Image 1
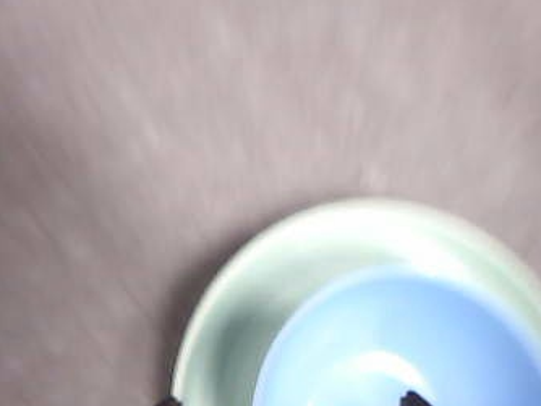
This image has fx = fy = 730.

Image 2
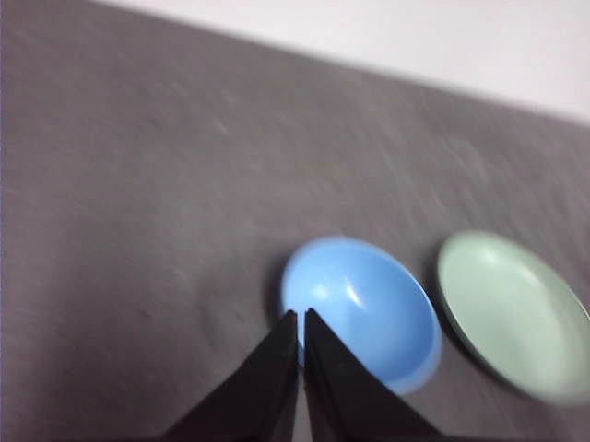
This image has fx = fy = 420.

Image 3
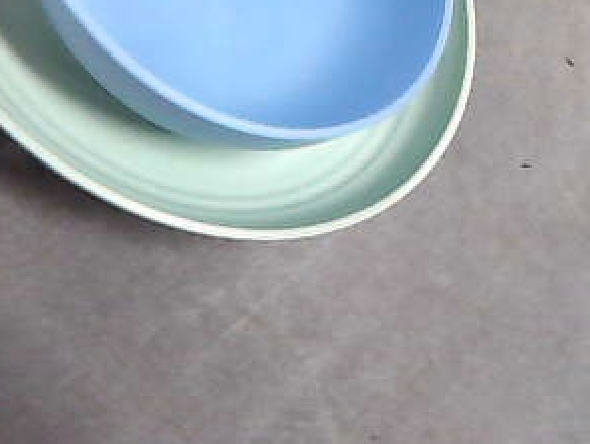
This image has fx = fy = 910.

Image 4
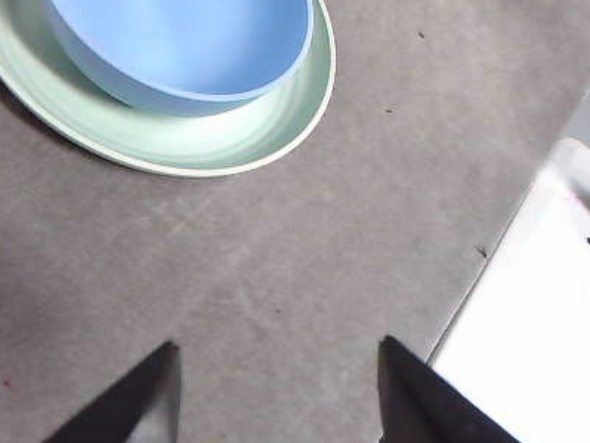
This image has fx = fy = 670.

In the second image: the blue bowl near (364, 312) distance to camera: 38.6cm
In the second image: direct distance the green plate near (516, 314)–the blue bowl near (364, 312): 20.3cm
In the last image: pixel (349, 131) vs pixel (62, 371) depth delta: 12.8cm
